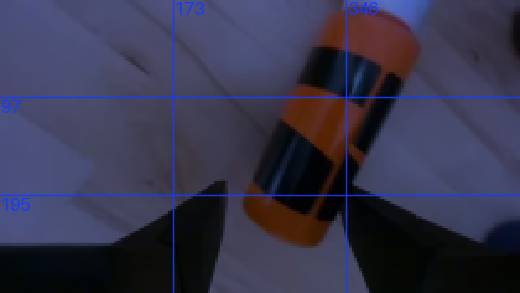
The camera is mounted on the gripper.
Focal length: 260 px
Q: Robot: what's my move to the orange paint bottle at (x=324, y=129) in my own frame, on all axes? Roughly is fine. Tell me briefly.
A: That's 0.01 m to the right, 0.03 m up and 0.02 m back.
